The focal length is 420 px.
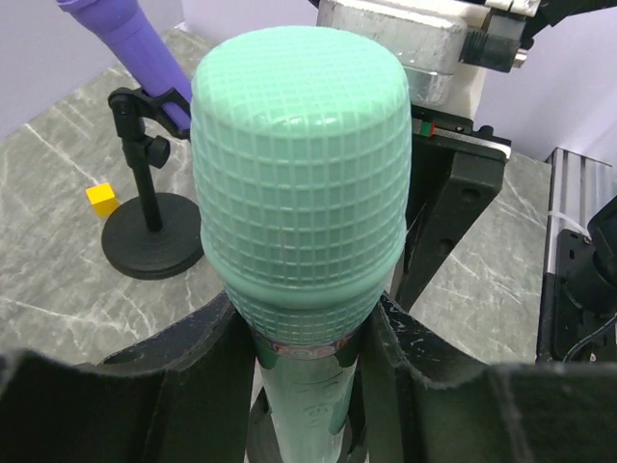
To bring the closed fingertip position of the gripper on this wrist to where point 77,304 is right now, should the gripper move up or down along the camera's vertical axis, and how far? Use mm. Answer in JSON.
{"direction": "down", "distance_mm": 55}

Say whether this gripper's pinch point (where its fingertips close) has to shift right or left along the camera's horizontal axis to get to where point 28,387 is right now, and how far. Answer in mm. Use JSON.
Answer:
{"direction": "left", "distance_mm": 27}

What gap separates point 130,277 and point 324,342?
0.400 metres

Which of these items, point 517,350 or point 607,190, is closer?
point 517,350

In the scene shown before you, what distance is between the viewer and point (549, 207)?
1.920 feet

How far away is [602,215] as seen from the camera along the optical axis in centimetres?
41.3

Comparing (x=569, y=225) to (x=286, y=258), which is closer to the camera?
(x=286, y=258)

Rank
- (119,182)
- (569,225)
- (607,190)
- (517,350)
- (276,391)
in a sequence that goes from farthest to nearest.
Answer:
(607,190) → (569,225) → (119,182) → (517,350) → (276,391)

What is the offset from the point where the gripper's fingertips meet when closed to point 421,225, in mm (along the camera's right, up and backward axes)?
(50, 21, -37)

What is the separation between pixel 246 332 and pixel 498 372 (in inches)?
3.33

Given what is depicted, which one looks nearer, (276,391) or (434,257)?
(276,391)

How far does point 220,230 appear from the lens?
0.076 meters

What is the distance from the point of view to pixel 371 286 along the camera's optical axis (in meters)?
0.084

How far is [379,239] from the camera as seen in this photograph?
0.077 metres

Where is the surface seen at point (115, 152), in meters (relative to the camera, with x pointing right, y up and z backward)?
(-0.254, 0.104, -0.562)

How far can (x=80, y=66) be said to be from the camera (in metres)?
0.628

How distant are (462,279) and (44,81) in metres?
0.614

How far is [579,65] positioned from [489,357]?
441 millimetres

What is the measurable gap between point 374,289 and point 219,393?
0.040 m

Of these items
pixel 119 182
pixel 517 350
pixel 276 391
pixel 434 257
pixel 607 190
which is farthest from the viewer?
pixel 607 190

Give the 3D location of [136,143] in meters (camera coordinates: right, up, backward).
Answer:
(-0.148, 0.076, -0.366)

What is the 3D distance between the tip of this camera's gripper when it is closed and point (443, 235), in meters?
0.069

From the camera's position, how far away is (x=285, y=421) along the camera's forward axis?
149mm

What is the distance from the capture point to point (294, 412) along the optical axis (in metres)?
0.141

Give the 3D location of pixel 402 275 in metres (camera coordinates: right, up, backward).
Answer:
(0.046, -0.022, -0.202)

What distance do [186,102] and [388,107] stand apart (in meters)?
0.308

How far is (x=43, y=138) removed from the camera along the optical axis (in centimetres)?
56.4
